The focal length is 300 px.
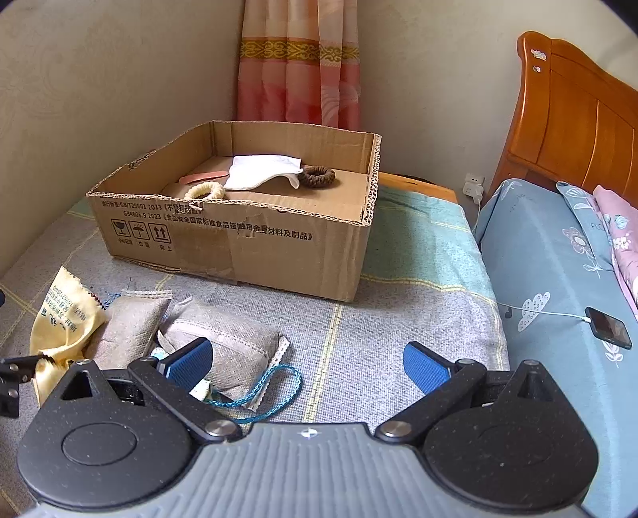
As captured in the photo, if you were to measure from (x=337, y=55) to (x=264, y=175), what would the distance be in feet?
1.970

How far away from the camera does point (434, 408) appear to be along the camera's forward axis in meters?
0.063

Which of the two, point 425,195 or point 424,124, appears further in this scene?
point 424,124

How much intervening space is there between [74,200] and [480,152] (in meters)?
1.313

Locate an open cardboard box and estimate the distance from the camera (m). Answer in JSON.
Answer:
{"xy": [247, 238], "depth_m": 0.207}

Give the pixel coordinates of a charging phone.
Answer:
(610,326)

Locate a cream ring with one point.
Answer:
[205, 191]

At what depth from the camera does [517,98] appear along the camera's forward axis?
0.792 meters

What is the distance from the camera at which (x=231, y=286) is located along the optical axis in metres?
0.245

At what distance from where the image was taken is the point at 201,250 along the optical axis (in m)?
0.224

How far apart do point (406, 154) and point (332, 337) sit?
1.108m

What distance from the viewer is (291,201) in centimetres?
31.3

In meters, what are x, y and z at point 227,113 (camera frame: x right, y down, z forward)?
(-0.235, -0.457, 0.736)

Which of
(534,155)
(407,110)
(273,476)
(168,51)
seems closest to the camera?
(273,476)

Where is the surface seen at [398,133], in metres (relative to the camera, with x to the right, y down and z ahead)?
(0.356, -0.562, 1.054)

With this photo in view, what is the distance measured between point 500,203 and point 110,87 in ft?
3.729

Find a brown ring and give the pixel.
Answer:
(316,176)

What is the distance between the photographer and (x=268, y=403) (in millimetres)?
174

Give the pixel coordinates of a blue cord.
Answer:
[271, 391]

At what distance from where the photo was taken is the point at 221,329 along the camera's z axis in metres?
0.192

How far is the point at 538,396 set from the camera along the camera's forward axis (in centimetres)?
6.6

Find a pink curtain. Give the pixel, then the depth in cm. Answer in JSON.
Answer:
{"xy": [299, 71], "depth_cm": 66.2}

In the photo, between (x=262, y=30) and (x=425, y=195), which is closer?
(x=425, y=195)
